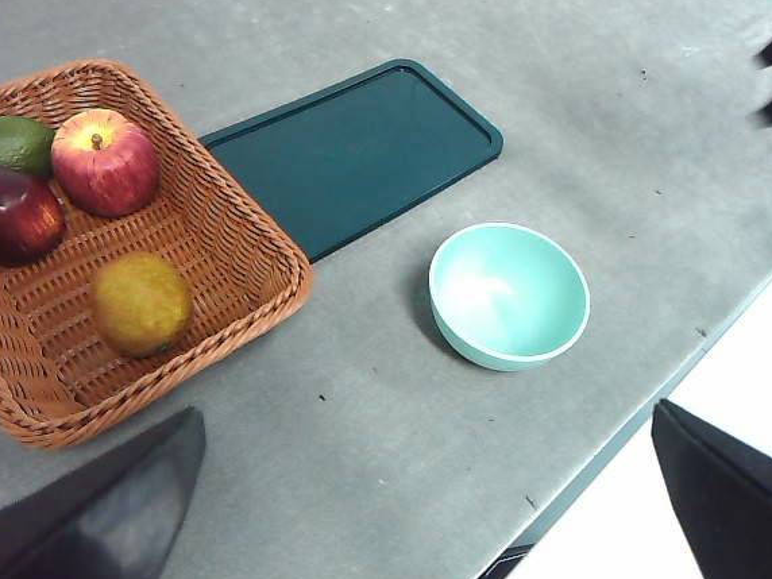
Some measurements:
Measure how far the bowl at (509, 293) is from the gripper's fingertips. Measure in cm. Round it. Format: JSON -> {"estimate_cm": 40}
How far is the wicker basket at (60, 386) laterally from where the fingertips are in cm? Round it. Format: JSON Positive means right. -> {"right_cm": -24}
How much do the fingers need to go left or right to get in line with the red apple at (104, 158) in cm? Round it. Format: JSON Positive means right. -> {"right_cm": -23}
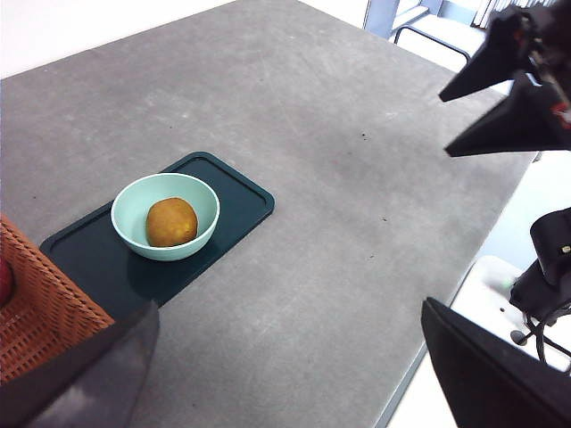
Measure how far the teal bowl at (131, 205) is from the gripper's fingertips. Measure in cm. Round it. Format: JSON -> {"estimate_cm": 42}
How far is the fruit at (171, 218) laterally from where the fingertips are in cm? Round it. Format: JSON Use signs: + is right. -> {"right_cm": -14}
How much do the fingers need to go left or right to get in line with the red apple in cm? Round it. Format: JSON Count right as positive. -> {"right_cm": -28}
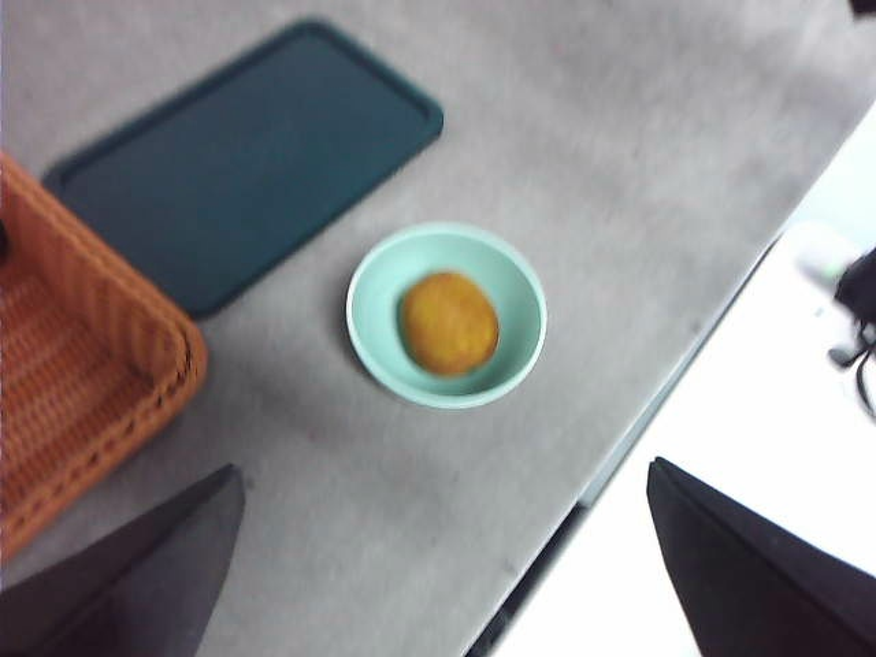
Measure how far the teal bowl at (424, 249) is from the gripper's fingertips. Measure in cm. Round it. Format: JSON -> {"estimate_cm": 30}
